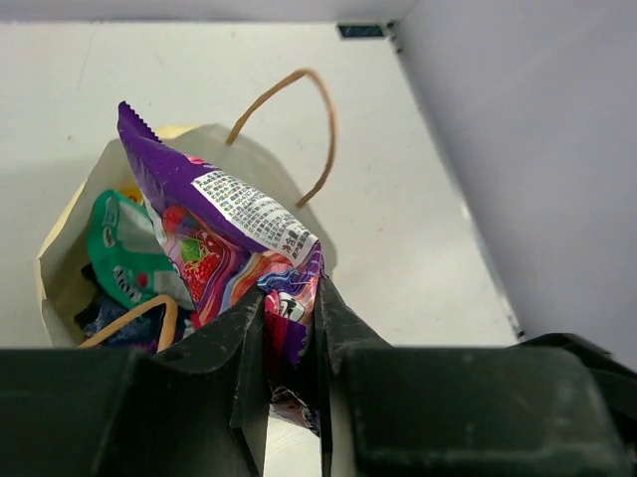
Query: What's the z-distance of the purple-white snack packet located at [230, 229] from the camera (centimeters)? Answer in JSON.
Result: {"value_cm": 14.3}
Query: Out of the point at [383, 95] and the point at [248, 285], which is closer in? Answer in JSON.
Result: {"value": "point at [248, 285]"}
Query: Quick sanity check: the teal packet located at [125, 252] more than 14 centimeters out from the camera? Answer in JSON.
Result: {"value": true}
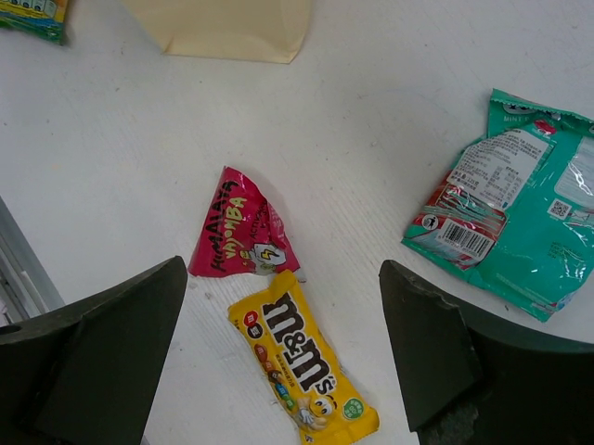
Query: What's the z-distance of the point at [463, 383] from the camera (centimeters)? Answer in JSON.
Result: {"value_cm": 7.8}
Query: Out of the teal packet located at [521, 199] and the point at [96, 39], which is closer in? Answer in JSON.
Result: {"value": "teal packet located at [521, 199]"}
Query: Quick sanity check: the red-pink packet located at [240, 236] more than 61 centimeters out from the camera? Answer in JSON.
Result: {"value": false}
